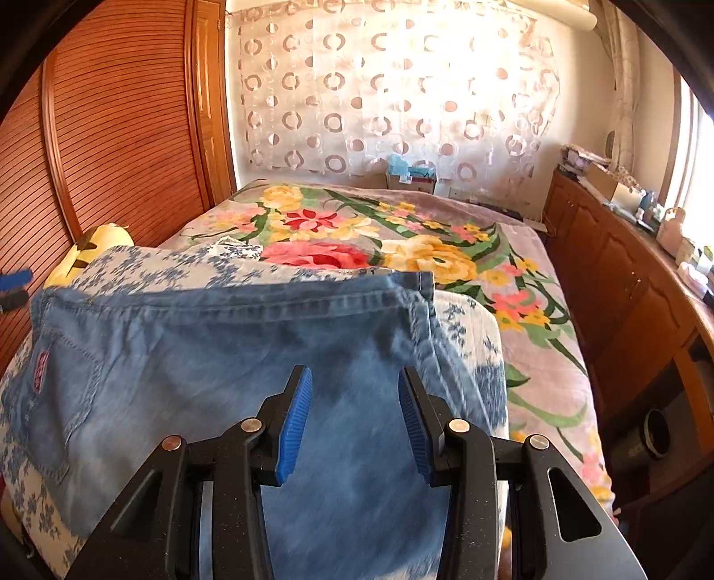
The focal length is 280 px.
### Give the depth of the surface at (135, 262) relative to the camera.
0.292 metres.

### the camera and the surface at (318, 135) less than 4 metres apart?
Yes.

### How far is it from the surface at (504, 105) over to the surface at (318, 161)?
1.306 metres.

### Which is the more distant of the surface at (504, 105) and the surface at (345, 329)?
The surface at (504, 105).

